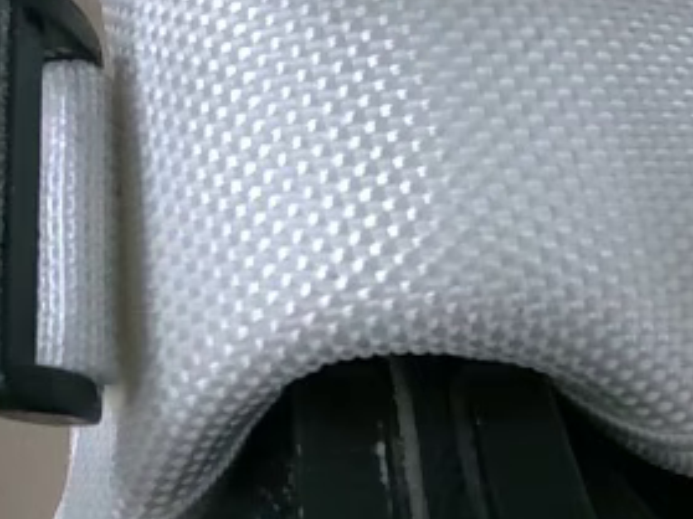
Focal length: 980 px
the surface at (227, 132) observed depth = 0.072 metres.
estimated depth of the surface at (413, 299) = 0.065 metres.
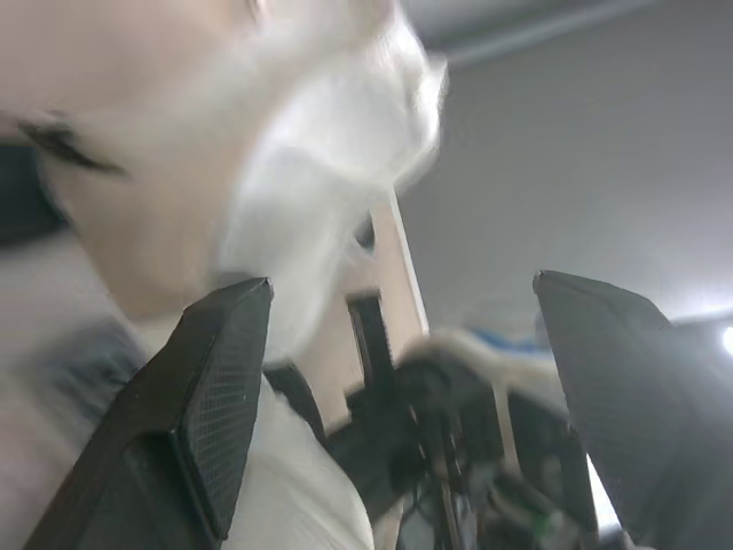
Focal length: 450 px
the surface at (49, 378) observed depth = 0.093 metres.
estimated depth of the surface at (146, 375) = 0.064 metres.
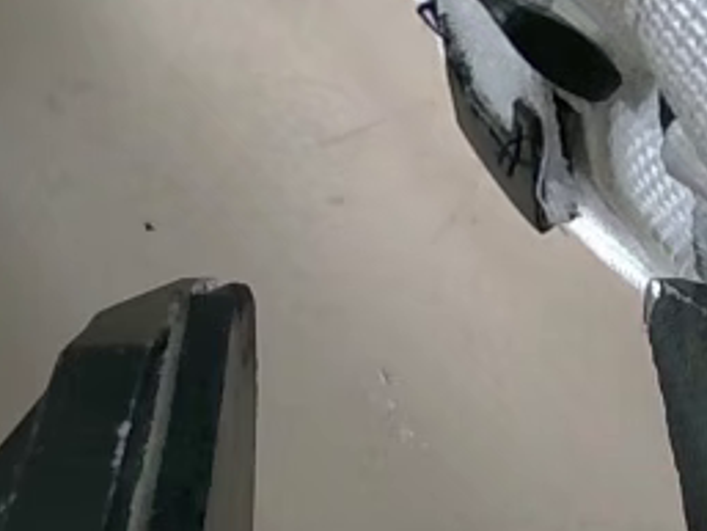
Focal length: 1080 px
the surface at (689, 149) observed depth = 0.075 metres.
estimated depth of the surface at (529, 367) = 0.139 metres.
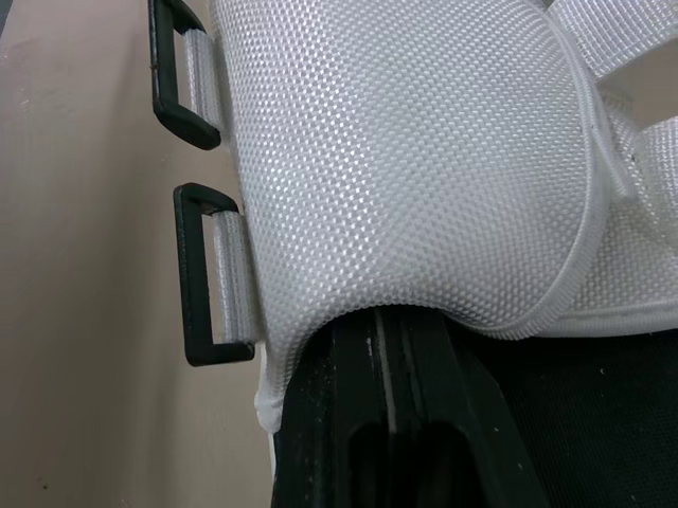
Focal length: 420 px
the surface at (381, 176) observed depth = 0.071 metres.
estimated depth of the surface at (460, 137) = 0.077 metres.
